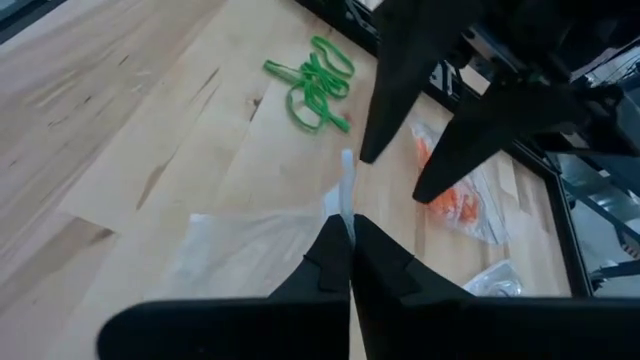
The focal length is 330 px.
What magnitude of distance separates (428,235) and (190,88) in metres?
0.304

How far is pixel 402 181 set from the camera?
405 mm

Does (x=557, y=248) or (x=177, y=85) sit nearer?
(x=177, y=85)

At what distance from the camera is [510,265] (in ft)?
1.448

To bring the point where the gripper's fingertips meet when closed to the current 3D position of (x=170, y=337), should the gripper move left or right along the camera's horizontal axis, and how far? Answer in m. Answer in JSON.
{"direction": "left", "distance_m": 0.027}

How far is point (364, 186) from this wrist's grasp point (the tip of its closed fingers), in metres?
0.261

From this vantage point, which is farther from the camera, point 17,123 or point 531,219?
point 531,219

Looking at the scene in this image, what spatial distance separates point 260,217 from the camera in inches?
11.26

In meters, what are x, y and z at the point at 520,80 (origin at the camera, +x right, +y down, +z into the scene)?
(0.099, -0.048, 0.160)

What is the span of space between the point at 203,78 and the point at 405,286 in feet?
1.011

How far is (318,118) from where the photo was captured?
1.235ft

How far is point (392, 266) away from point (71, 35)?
0.325 meters

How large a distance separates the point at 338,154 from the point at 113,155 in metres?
0.216

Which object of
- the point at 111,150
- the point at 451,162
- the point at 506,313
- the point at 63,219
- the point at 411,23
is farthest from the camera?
the point at 111,150

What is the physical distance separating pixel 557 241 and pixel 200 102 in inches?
23.22

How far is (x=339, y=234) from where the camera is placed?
0.091 m

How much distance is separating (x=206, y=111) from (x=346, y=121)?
0.168m

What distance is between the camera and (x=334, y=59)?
44.1 centimetres

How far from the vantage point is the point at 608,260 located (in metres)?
2.056

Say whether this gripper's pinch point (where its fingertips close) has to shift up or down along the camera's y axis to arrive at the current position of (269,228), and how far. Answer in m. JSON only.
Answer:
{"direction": "down", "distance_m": 0.026}

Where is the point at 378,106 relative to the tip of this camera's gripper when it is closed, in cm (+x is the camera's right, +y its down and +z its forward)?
(1.7, -5.2, 4.2)

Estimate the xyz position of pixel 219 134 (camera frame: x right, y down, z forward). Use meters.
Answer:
(-0.092, -0.040, 0.300)

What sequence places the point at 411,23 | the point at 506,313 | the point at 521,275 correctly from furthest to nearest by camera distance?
the point at 521,275
the point at 411,23
the point at 506,313

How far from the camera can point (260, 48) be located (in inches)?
14.80

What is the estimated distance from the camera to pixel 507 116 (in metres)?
0.151

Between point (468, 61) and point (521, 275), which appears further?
point (521, 275)

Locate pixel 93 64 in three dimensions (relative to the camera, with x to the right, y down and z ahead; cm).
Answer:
(-18.7, -9.4, 26.7)
